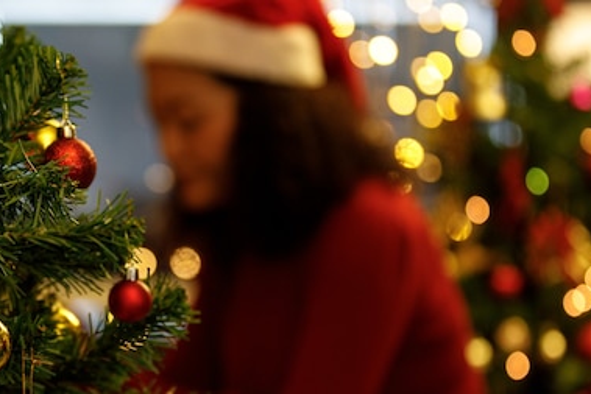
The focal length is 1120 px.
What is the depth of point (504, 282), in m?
2.355
